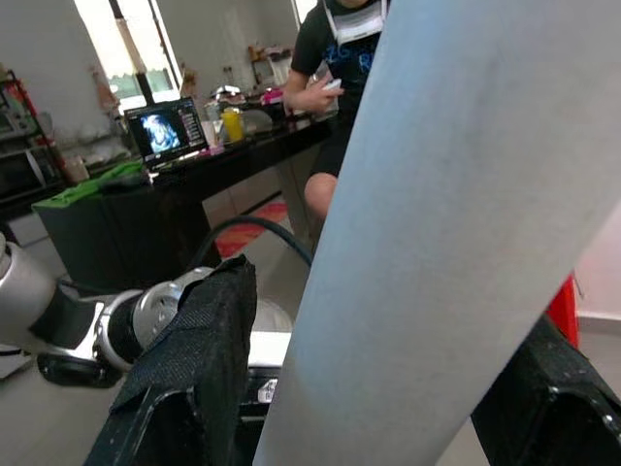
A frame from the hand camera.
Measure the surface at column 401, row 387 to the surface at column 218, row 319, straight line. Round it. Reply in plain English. Straight-line distance, the surface at column 401, row 387 to the surface at column 218, row 319: 3 cm.
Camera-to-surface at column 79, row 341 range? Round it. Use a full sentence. From the lens, the surface at column 79, row 341 is about 33 cm away.
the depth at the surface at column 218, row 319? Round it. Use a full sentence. The range from the camera to the surface at column 218, row 319 is 7 cm.
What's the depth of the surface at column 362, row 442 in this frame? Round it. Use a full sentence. The surface at column 362, row 442 appears at a camera distance of 7 cm.
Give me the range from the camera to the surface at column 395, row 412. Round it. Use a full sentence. The picture puts the surface at column 395, row 412 at a depth of 7 cm.
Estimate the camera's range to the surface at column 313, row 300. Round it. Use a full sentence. The estimated depth of the surface at column 313, row 300 from the camera is 7 cm.
